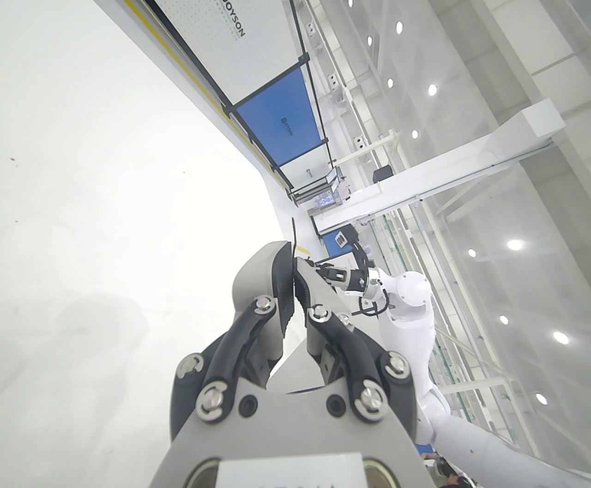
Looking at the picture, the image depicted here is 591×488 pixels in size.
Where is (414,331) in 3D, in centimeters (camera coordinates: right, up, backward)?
(25.2, -16.6, -41.2)

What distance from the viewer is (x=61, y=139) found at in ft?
0.571

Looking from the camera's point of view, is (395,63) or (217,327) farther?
(395,63)

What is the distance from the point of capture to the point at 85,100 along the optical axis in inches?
8.08

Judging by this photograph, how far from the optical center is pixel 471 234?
379.4 cm

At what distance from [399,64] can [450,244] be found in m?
3.629

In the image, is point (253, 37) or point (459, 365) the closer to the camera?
point (253, 37)

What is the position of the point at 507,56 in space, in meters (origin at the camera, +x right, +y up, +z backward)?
(2.775, 2.453, -2.622)

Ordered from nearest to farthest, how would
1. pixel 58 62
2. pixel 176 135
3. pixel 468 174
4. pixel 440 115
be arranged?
1. pixel 58 62
2. pixel 176 135
3. pixel 468 174
4. pixel 440 115

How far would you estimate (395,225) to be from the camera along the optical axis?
473.8cm

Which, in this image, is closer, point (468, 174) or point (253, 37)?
point (253, 37)

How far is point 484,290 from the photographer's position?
3.826 meters

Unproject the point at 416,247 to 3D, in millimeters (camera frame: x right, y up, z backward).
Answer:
(2922, 21, -4708)

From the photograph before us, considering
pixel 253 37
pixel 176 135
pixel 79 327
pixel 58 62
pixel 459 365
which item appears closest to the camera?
pixel 79 327

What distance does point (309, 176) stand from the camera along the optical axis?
10.319ft

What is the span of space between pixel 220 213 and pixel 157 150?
5.37 inches

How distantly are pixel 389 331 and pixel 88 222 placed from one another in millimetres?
499

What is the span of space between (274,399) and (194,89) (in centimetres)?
202.9

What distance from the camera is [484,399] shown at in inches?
163.61

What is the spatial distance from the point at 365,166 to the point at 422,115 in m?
1.224

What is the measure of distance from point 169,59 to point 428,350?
1997mm

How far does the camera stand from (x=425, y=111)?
366.8 cm

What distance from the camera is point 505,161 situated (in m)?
2.639
